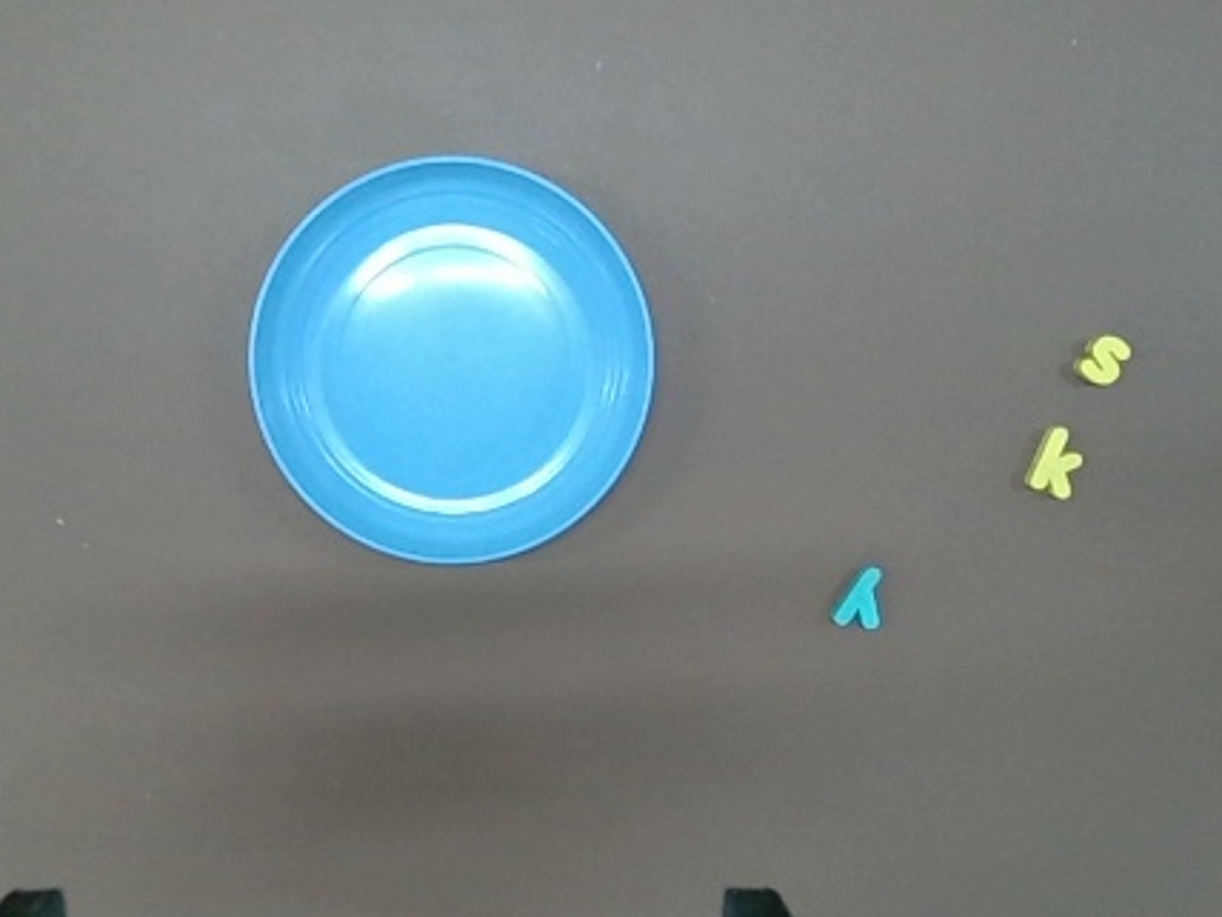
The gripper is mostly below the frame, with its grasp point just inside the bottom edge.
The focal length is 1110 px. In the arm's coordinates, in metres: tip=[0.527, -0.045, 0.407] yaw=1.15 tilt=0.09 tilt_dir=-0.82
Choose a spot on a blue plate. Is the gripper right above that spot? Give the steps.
Blue plate: pixel (449, 332)
Going straight down, the gripper lands at: (477, 478)
Gap right in the picture ≈ -0.013 m
Gap up in the picture ≈ 0.074 m
Picture right, in the arm's axes = (cos(yaw), sin(yaw)) = (cos(1.15), sin(1.15)) = (0.408, 0.913)
Picture up, in the arm's axes = (-sin(yaw), cos(yaw)) = (-0.913, 0.408)
Move = gap right × picture right + gap up × picture up = -0.013 × (0.408, 0.913) + 0.074 × (-0.913, 0.408) = (-0.073, 0.018) m
Target = tip + move = (0.527, -0.045) + (-0.073, 0.018) = (0.454, -0.027) m
Length of the move = √((-0.073)² + 0.018²) = 0.075 m
Lined up (within 0.02 m)? 0.075 ≥ 0.02, so no
